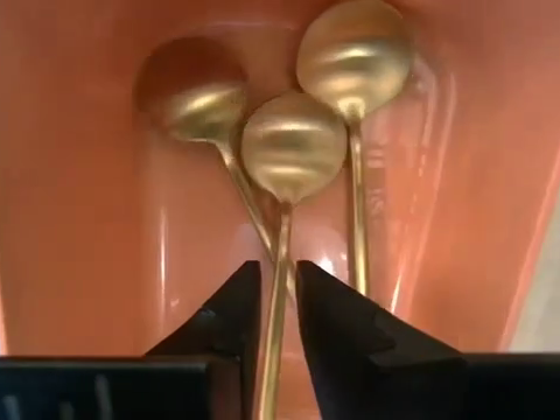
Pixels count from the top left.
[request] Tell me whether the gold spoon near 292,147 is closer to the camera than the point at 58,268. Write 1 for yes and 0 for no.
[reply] 0
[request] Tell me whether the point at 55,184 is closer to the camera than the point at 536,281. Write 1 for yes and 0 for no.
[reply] 1
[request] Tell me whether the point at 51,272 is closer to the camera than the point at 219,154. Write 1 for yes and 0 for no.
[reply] 1
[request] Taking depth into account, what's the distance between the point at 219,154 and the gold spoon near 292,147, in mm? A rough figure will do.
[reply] 30
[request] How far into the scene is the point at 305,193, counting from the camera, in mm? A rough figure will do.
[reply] 143
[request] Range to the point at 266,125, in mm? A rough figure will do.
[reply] 134
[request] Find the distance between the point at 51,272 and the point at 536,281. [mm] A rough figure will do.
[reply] 182
